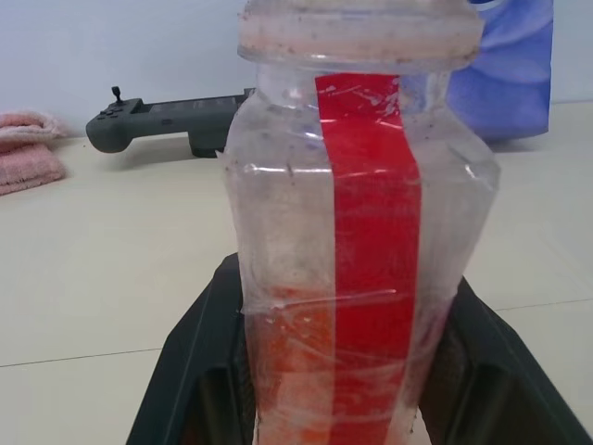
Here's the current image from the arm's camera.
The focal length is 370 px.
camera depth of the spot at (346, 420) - 2.6 in
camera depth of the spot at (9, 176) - 13.9 in
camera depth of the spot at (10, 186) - 13.9 in
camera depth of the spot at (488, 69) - 13.8 in
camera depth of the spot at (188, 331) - 2.5 in
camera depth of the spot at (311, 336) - 2.4 in
